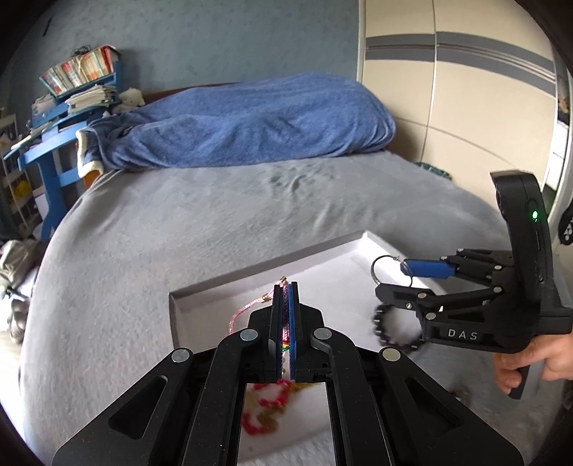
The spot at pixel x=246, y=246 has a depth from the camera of 35.4 centimeters.
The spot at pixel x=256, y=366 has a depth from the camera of 6.6 centimeters.
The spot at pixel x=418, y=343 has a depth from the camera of 19.2 centimeters.
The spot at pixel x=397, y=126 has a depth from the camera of 139.2 centimeters.
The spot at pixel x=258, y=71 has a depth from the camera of 127.2 centimeters.
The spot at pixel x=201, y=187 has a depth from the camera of 54.7 centimeters.
